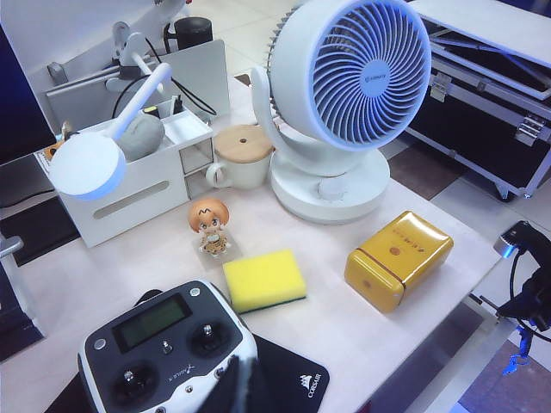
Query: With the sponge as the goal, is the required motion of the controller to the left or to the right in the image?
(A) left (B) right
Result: (B) right
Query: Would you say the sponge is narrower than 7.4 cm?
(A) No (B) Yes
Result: (A) No
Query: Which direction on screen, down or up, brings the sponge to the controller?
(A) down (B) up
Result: (A) down
